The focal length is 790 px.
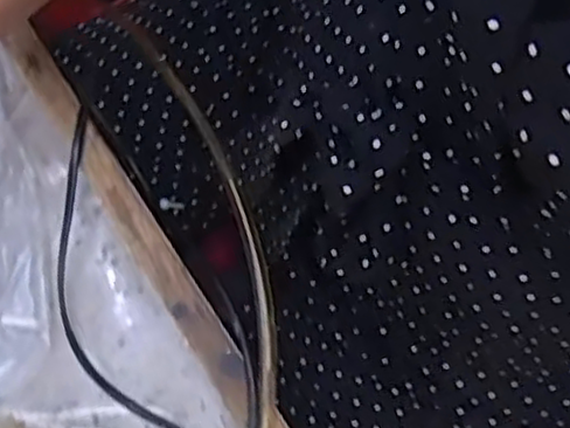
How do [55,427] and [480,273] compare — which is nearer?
[480,273]

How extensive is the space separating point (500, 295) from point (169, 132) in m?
0.254

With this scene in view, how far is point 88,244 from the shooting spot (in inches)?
16.74

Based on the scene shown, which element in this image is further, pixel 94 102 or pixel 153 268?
pixel 94 102

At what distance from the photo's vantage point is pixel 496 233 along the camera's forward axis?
34.3cm

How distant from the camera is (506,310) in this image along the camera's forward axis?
37.1cm

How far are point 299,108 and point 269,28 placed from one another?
0.508 feet

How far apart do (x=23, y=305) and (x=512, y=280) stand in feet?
0.801

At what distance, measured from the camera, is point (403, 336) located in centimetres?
47.0

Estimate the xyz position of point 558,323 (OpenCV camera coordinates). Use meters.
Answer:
(0.122, 0.049, 0.378)

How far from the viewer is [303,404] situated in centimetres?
50.9

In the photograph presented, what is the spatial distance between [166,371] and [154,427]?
0.029 metres

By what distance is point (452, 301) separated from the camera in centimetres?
39.3

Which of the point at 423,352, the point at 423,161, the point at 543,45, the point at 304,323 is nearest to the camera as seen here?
the point at 543,45

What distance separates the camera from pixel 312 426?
19.93 inches

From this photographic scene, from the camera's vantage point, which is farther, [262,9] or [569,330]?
[262,9]

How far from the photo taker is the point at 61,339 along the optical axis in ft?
1.345

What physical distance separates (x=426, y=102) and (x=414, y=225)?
0.197ft

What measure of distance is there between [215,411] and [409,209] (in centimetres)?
14.8

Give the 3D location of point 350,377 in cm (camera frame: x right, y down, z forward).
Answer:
(4.0, 10.0, 50.4)

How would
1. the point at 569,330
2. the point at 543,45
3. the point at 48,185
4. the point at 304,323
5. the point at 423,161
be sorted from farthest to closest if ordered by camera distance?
the point at 304,323 → the point at 48,185 → the point at 569,330 → the point at 423,161 → the point at 543,45

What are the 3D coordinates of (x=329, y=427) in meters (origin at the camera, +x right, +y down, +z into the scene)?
(0.027, 0.131, 0.503)

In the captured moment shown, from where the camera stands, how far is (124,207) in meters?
0.410
